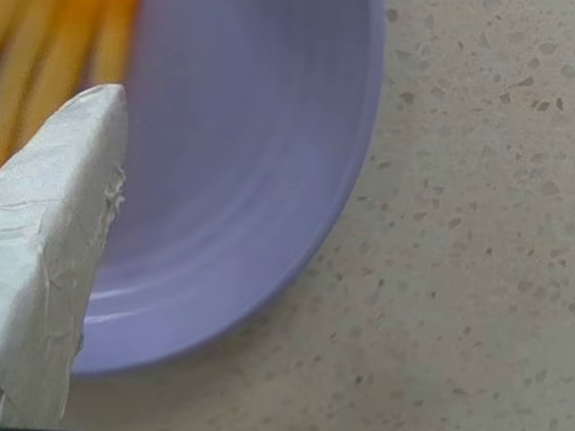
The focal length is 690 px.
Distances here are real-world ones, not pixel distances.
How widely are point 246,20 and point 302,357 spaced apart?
0.108 m

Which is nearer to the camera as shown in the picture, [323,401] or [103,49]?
[103,49]

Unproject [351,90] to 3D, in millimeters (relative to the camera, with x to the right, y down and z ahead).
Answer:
(15, -30, 162)

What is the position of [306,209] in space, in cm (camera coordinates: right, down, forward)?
(0.5, -0.2, 17.0)

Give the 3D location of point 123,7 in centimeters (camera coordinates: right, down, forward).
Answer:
(-4.2, -5.3, 17.1)

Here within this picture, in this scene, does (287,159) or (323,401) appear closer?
(287,159)

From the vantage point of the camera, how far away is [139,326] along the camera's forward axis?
195 mm

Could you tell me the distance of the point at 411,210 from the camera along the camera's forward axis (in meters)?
0.193

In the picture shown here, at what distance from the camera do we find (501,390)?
8.58 inches

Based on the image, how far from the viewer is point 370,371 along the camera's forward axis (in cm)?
22.2

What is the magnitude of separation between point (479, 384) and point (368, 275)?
0.052 m

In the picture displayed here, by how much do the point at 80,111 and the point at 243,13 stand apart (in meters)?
0.072

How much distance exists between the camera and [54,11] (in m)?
0.171

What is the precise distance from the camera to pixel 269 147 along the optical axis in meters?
0.177

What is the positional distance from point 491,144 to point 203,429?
0.449 feet

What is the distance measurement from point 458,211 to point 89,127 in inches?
4.53

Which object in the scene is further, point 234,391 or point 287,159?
point 234,391

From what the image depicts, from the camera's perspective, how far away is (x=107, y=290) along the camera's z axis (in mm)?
201

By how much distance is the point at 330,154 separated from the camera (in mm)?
167

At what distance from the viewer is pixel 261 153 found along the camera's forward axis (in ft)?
0.583

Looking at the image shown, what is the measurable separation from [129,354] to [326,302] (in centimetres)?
5.9
